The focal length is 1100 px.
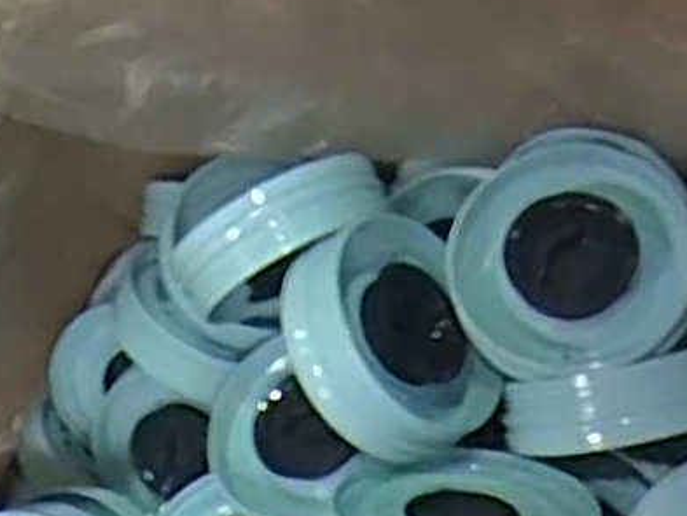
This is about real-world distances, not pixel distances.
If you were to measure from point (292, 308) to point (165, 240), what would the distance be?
0.201 meters

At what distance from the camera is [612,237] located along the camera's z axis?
616mm

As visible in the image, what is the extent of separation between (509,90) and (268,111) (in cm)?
15.0

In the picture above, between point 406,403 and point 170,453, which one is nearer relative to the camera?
point 406,403

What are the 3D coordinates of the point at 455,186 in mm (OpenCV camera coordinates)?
(72, -46, 713)

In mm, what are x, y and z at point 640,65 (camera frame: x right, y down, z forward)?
(164, -106, 611)

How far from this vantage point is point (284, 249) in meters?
0.625

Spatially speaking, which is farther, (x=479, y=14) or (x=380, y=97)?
(x=380, y=97)

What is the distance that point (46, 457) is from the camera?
0.822 metres

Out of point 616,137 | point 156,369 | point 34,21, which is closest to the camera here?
point 34,21

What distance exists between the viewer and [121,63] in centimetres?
61.8

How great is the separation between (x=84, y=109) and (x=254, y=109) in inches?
4.09

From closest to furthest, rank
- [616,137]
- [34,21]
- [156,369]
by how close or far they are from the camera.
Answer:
[34,21], [616,137], [156,369]

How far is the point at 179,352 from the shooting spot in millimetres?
729

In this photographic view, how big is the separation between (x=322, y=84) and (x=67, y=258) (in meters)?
0.326

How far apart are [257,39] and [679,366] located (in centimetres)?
29.5

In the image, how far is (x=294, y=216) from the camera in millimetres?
629

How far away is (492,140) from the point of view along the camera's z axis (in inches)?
28.25

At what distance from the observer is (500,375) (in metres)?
0.627

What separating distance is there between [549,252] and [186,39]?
0.237 meters

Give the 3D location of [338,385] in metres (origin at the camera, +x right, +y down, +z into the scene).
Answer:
(-0.003, 0.068, 0.582)

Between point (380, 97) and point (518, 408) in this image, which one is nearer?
point (518, 408)

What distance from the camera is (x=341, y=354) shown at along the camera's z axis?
1.889 ft
